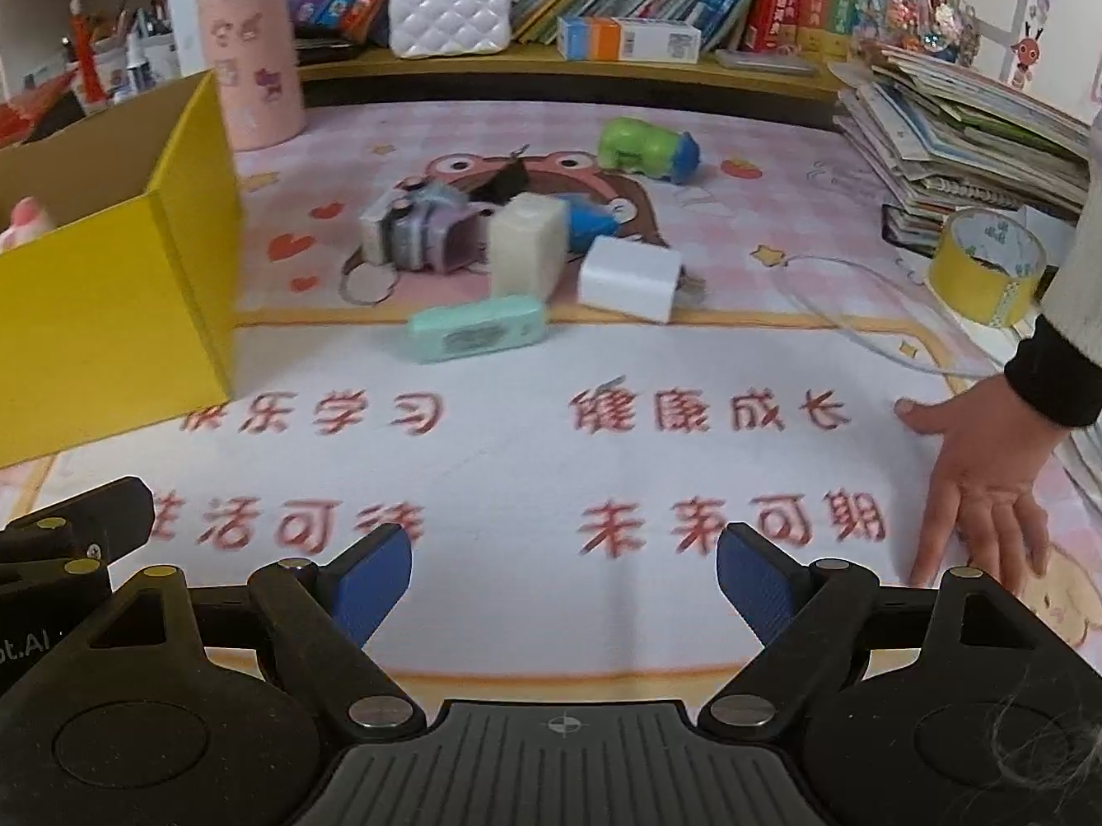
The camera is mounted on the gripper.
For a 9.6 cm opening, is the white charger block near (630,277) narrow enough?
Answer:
Yes.
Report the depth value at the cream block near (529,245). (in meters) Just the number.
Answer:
0.298
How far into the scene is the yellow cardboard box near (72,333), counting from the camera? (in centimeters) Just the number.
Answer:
20.8
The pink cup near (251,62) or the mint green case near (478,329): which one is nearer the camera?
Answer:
mint green case
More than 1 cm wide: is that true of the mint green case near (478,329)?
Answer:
Yes.
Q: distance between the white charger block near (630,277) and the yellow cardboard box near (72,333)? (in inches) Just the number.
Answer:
10.8
